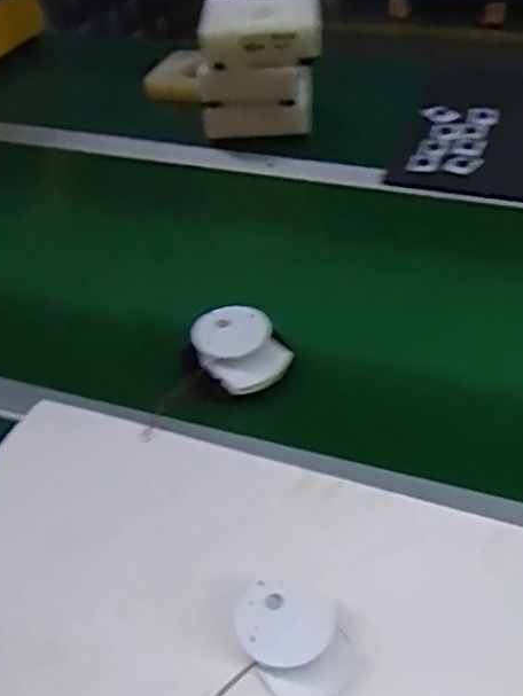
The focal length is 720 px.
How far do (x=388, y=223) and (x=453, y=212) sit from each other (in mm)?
78

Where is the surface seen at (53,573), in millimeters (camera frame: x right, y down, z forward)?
(-162, 176, 549)

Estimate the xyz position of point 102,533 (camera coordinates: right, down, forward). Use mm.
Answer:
(-128, 150, 570)

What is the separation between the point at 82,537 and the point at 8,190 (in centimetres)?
71.5

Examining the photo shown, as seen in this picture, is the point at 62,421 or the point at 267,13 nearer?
the point at 62,421

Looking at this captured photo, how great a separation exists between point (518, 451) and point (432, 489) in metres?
0.095

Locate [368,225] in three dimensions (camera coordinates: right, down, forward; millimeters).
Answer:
(131, -148, 881)

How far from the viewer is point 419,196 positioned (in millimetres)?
862

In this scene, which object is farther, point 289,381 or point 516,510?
point 289,381

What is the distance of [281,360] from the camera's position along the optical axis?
62.6 centimetres

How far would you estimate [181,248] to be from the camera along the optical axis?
103.8 centimetres

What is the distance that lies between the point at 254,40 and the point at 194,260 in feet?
0.994

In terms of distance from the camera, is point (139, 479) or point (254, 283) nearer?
point (139, 479)

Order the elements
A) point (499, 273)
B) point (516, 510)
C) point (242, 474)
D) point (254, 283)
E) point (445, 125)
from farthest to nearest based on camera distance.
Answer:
point (254, 283) > point (445, 125) > point (499, 273) > point (242, 474) > point (516, 510)

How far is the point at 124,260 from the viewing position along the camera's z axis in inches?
42.89

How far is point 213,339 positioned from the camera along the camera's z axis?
0.629 metres

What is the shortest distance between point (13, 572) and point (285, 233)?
577mm

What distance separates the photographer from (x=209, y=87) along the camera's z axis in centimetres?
89.6

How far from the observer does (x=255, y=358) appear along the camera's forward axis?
62.4 cm

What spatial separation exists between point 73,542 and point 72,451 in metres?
0.079

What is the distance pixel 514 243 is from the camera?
2.685 ft

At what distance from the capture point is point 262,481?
1.846ft

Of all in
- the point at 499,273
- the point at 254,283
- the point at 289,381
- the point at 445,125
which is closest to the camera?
the point at 289,381
